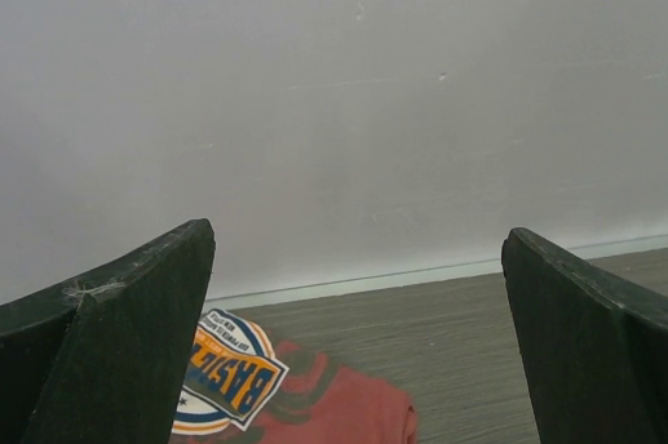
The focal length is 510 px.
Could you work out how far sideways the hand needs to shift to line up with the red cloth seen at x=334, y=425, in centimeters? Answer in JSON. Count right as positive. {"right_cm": -2.3}
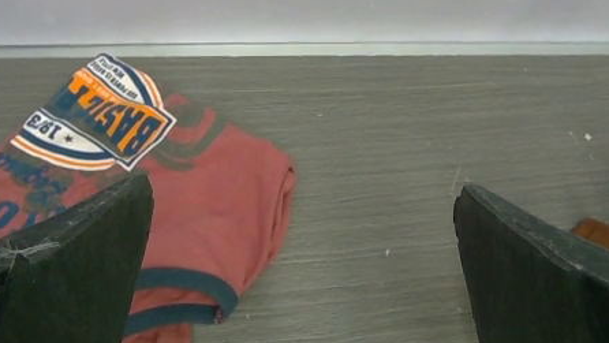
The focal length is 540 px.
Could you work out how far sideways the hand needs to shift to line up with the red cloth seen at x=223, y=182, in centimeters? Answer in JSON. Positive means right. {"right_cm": -7.2}
